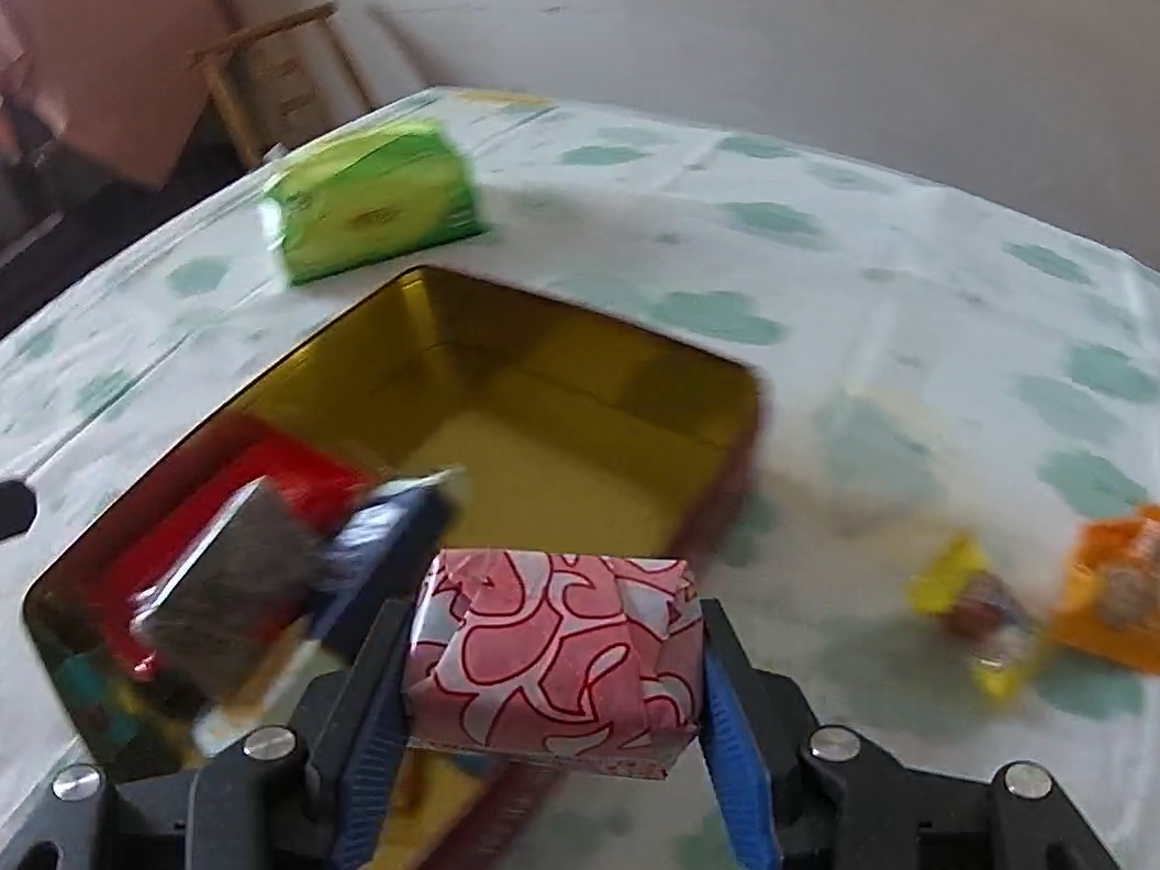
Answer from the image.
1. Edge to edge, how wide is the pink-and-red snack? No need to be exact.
5 centimetres.
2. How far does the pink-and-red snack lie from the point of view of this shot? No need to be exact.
10 centimetres.
